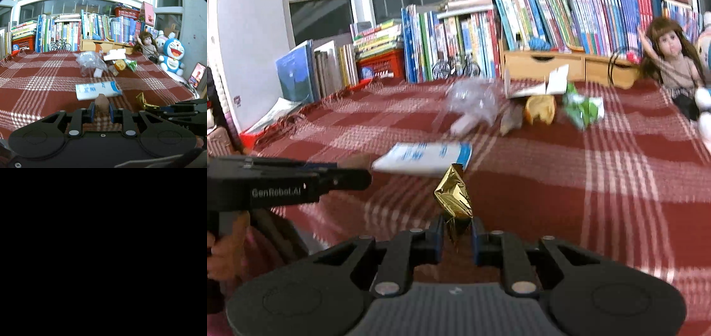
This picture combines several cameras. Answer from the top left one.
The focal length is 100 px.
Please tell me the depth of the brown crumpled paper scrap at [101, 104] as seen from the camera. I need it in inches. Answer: About 5.5 inches.
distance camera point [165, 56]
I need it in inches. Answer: Looks like 21.1 inches.
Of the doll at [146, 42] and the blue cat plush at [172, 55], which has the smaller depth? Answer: The blue cat plush is the nearer one.
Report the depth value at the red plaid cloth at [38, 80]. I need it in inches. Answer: 10.3 inches, roughly.
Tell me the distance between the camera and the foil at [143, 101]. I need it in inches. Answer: Around 7.7 inches.
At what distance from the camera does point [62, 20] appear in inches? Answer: Close to 22.0 inches.
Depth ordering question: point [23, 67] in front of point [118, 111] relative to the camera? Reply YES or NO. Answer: NO
